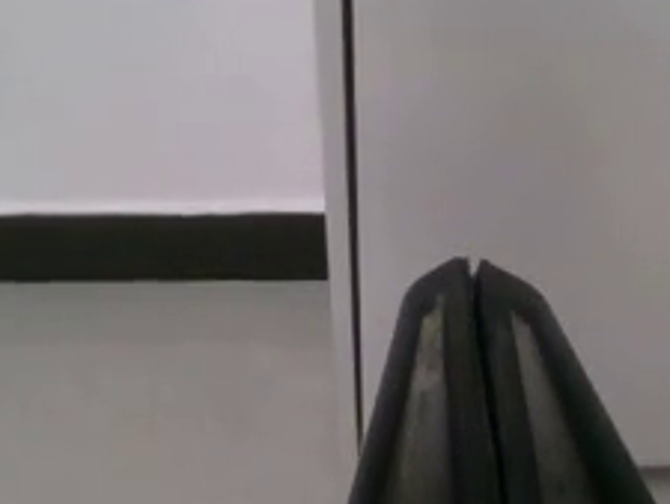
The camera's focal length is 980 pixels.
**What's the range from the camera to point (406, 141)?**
29.1 cm

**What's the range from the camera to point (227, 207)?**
60.1 cm

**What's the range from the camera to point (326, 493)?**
54.2 cm

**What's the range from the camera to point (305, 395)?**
58.1 cm

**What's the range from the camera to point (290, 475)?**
54.8 cm

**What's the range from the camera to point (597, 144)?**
29.1 cm

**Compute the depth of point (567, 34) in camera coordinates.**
26.5 cm

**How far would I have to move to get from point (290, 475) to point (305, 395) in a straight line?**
5.3 cm

